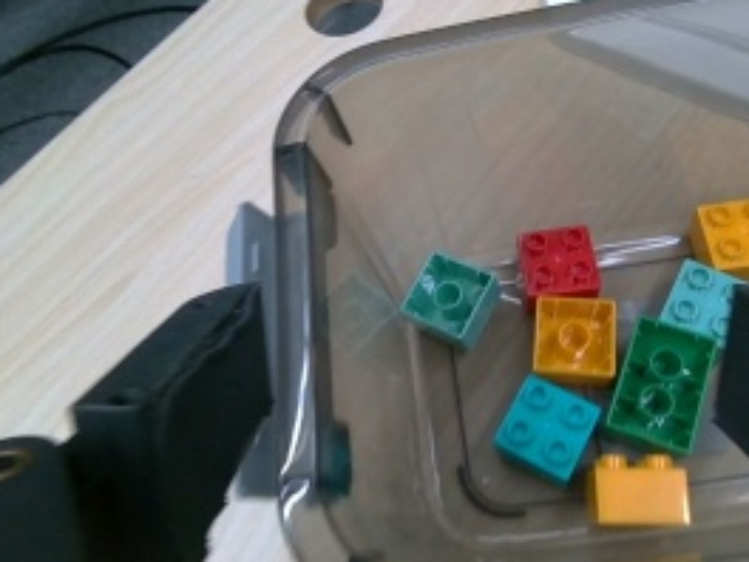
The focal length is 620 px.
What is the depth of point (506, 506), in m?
0.250
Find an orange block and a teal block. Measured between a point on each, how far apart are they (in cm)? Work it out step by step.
Orange block: at (739, 239), depth ≈ 26.0 cm
Teal block: at (449, 299), depth ≈ 27.2 cm
Offset in the image plane ≈ 12.5 cm
Depth offset = 27.2 - 26.0 = 1.2 cm
Total distance = √(offset in the image plane² + depth offset²) = √(12.5² + 1.2²) = 12.6 cm
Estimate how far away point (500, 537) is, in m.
0.247
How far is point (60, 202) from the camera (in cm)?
34.6
